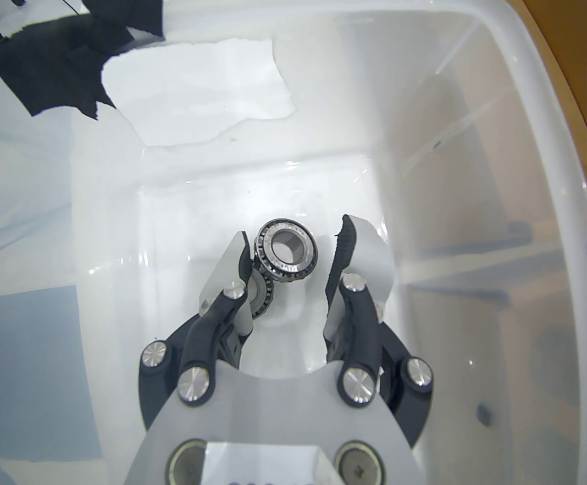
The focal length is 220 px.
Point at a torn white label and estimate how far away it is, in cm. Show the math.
Location: (197, 91)
Edges: (113, 103), (282, 80)
Apparent size = √((282 − 113)² + (103 − 80)²) = 171 px
Real size ≈ 6.9 cm
Depth = focal length × real size / apparent size = 220 × 6.9 / 171 = 8.9 cm
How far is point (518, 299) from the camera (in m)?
0.07
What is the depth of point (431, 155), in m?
0.10
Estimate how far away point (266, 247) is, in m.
0.12
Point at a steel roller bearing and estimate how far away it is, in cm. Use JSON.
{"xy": [285, 250], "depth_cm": 13.4}
